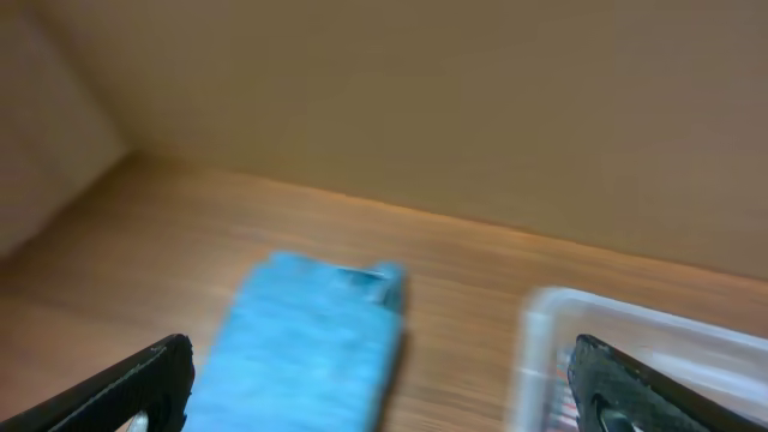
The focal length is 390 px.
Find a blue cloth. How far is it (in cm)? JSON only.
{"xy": [297, 370], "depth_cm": 36.1}
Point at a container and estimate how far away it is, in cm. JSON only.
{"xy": [708, 355], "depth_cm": 26.3}
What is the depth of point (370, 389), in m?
0.352
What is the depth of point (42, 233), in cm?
57.0
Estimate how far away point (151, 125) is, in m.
0.605
